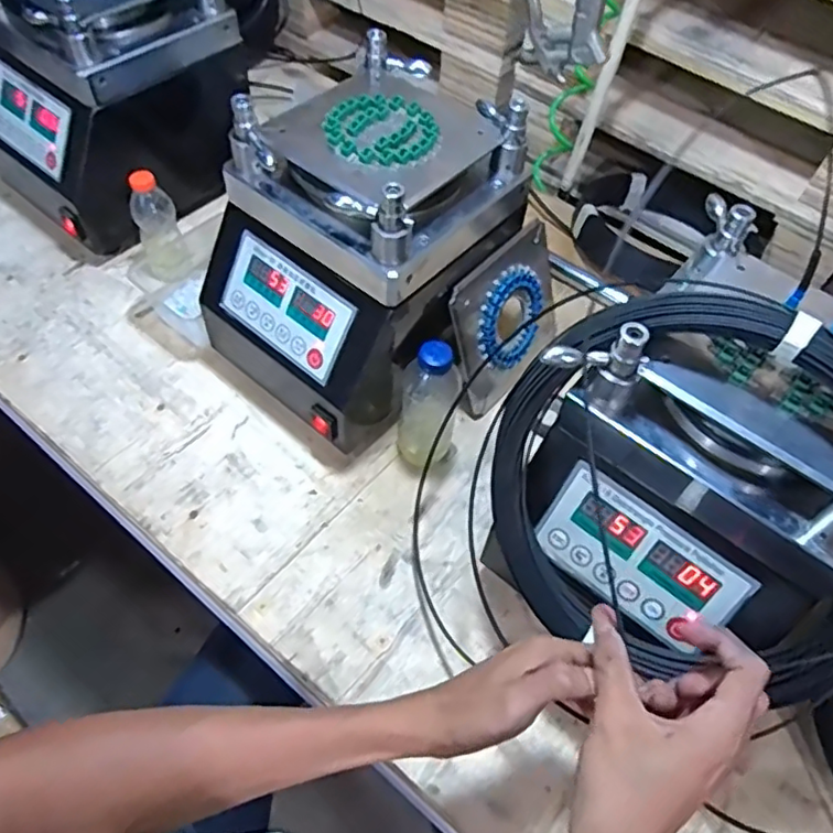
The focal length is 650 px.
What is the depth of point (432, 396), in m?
0.63
